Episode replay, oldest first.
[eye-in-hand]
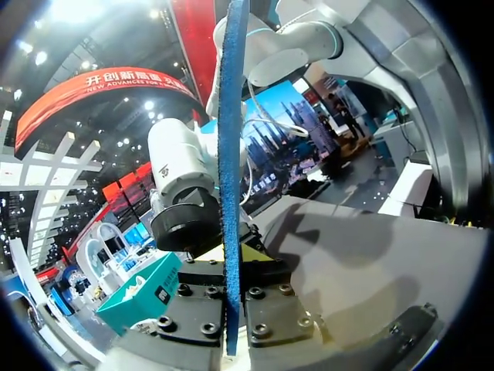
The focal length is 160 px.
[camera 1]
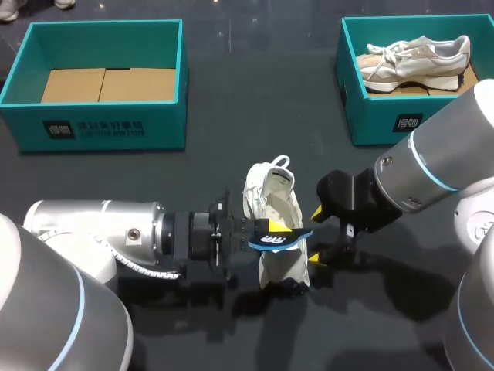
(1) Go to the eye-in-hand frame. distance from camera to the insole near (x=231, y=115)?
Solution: 5.8 cm
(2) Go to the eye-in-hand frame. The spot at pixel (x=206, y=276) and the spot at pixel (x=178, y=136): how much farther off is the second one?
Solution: 19.8 cm
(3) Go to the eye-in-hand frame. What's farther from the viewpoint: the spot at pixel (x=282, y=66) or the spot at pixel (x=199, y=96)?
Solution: The spot at pixel (x=199, y=96)
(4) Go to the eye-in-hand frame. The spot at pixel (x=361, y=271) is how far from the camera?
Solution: 18.3 cm
